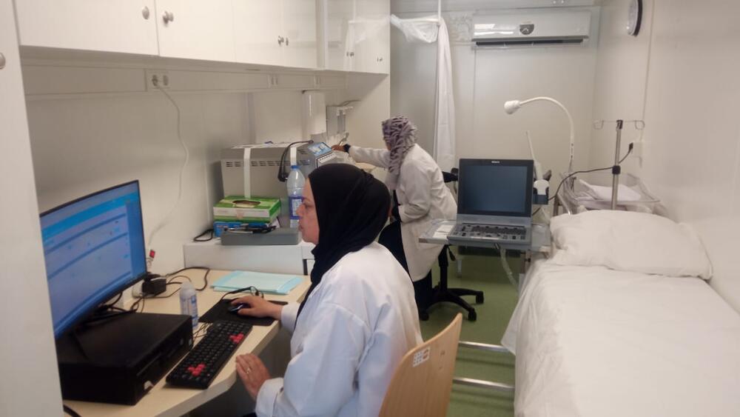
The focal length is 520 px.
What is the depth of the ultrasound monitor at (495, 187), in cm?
262.5
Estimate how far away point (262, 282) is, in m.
2.021
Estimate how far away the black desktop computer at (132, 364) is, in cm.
129.6
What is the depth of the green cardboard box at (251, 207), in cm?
226.0
